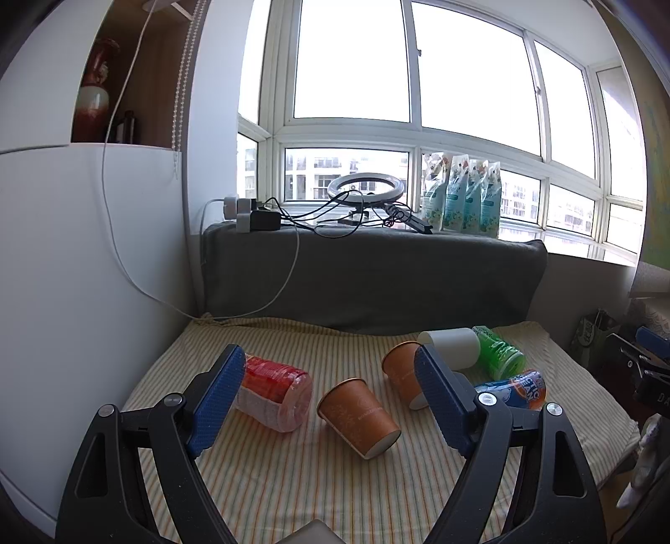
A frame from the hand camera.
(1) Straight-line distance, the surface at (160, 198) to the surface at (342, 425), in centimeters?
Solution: approximately 51.2 cm
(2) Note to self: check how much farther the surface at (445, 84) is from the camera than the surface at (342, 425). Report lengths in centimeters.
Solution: approximately 75.7 cm
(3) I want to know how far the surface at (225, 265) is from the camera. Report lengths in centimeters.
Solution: approximately 53.6 cm
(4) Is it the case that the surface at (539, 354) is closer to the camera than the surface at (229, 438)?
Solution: nope
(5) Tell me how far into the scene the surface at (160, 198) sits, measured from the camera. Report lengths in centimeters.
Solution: approximately 42.3 cm
